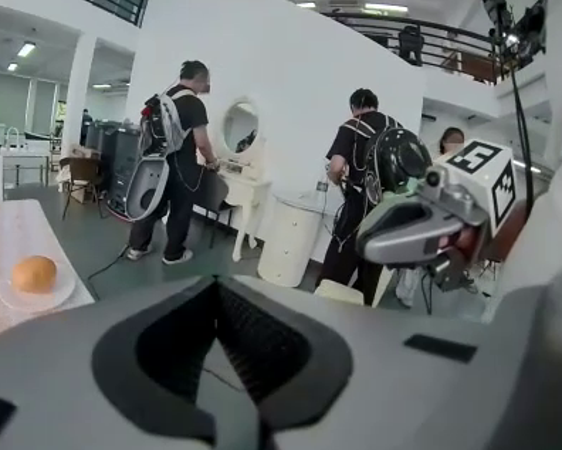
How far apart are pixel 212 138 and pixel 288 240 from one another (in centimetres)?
152.1

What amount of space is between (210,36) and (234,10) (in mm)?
455

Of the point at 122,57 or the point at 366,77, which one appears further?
the point at 122,57

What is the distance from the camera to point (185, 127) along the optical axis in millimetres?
1185

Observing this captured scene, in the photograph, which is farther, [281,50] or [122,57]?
[122,57]

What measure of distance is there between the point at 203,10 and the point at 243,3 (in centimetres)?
62.8

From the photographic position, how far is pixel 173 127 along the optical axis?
1.122 metres

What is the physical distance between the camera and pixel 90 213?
1.782 meters

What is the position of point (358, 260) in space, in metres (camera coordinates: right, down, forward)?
(0.482, 0.227, 1.402)

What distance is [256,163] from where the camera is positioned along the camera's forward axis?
85.66 inches

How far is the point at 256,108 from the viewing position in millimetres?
2046

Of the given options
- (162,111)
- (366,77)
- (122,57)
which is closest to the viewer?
(162,111)

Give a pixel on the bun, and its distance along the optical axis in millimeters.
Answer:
(33, 274), 217 millimeters

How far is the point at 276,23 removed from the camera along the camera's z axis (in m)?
1.730

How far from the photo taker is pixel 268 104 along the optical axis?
202.2 centimetres

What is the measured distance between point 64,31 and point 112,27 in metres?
0.900

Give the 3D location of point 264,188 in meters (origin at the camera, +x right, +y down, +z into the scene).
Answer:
(-0.154, -0.361, 2.118)

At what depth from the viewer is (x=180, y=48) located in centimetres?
204.4
